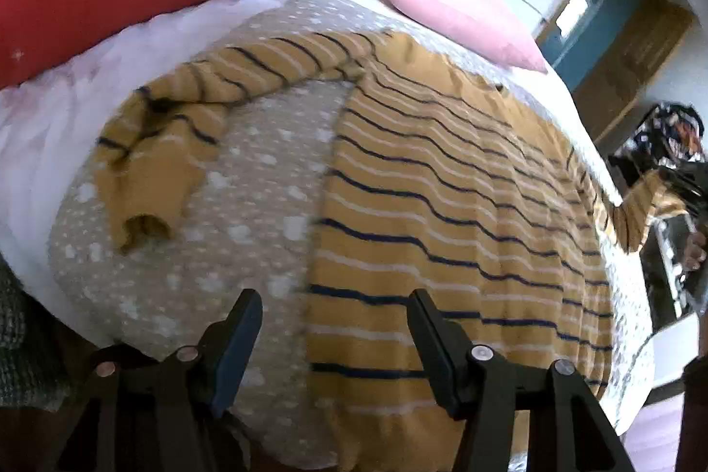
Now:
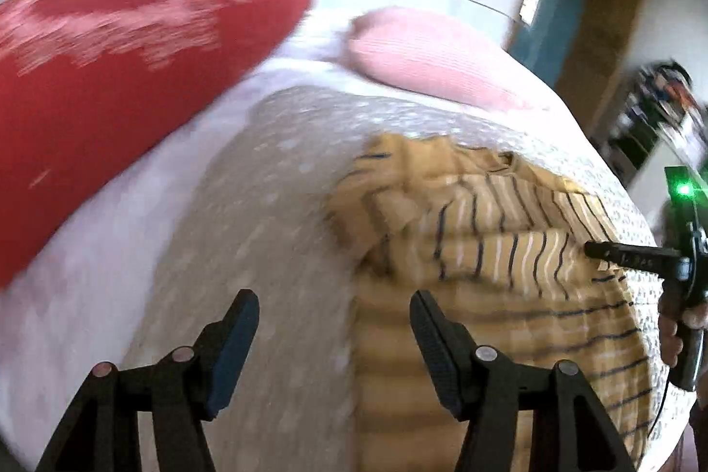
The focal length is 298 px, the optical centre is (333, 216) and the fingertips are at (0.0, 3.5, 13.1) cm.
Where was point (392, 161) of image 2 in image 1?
[400, 50]
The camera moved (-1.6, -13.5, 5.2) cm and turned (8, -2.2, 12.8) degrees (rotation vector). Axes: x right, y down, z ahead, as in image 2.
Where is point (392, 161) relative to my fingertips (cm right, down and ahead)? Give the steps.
In image 1: (400, 50)
Lens distortion: too large to triangulate
Depth by eye ≈ 33.5 cm
Right of the camera ≈ 6.8 cm
Down from the camera ≈ -6.4 cm
From the fingertips = (right, down, depth) − fingertips = (6.8, -6.4, 33.5) − (0.0, 3.5, 13.1) = (6.8, -9.9, 20.4) cm
Between the fingers? no
